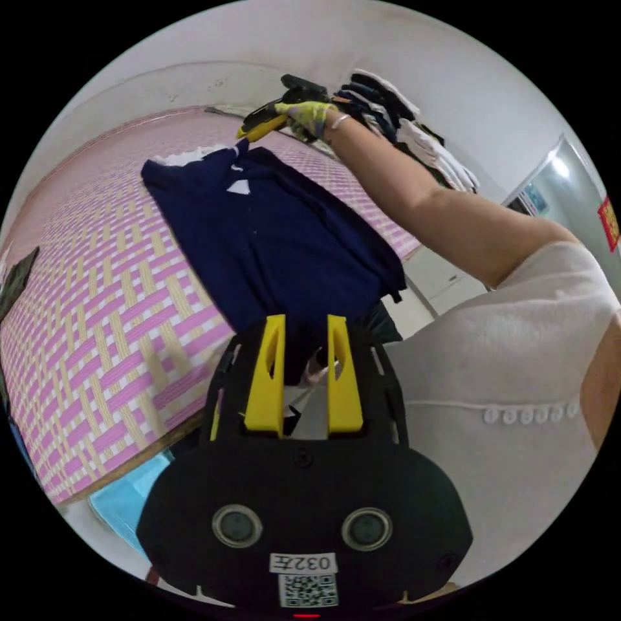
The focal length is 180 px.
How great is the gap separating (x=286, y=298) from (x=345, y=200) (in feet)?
1.264

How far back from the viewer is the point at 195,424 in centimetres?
14.5

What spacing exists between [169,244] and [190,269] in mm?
66

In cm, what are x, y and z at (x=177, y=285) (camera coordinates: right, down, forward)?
(-16.7, -3.9, 18.6)

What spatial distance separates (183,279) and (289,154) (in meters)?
0.673

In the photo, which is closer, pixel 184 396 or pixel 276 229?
pixel 184 396

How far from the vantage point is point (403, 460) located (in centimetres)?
4.4

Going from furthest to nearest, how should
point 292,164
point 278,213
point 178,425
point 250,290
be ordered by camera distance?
point 292,164 > point 278,213 > point 250,290 > point 178,425

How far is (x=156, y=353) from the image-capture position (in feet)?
0.486

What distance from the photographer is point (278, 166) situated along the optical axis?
1.205 feet

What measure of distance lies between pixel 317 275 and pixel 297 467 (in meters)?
0.240

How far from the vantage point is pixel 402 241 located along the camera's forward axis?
438 mm

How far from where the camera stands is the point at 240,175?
30.3 cm

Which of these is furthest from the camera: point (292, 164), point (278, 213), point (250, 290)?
point (292, 164)

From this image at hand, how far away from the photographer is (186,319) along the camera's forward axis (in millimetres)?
175

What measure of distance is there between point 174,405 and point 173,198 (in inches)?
13.07

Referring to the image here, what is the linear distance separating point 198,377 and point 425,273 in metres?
1.985

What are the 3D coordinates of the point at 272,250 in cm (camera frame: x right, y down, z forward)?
(-6.0, -9.8, 25.3)

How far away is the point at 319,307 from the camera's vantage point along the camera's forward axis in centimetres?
23.8

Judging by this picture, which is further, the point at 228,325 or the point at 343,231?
the point at 343,231

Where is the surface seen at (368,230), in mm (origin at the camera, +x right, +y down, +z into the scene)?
(116, -182, 349)

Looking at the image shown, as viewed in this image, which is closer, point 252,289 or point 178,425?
point 178,425

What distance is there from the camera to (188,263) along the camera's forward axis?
203 millimetres
